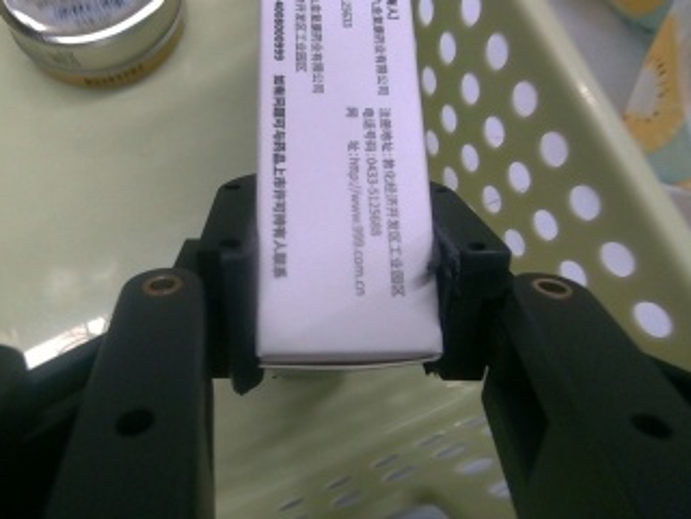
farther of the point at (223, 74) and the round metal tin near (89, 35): the point at (223, 74)
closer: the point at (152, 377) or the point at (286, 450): the point at (152, 377)
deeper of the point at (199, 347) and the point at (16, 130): the point at (16, 130)
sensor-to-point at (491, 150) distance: 142 millimetres
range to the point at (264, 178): 92 millimetres
